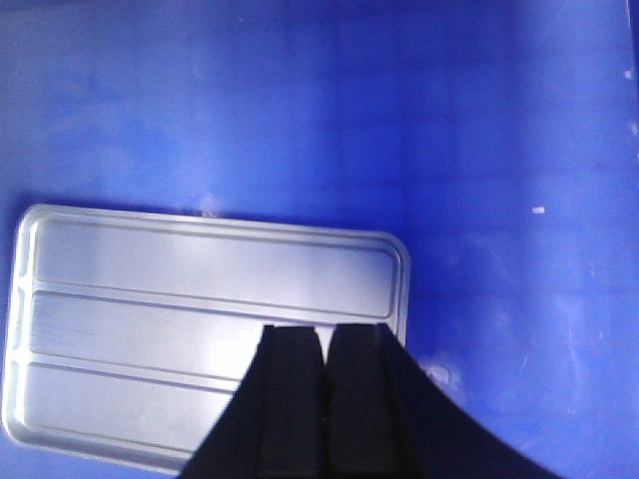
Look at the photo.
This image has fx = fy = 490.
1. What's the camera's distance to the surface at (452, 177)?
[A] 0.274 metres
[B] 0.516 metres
[A] 0.274 metres
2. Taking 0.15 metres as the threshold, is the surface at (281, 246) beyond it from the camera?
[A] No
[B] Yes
[B] Yes
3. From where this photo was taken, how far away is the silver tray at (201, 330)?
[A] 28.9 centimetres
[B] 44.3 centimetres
[A] 28.9 centimetres
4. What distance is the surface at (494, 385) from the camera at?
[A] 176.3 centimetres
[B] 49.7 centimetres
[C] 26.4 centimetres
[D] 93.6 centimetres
[C] 26.4 centimetres
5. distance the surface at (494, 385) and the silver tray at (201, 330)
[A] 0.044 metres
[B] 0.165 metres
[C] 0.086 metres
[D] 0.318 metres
[B] 0.165 metres
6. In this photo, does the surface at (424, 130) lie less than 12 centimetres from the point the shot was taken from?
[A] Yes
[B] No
[B] No
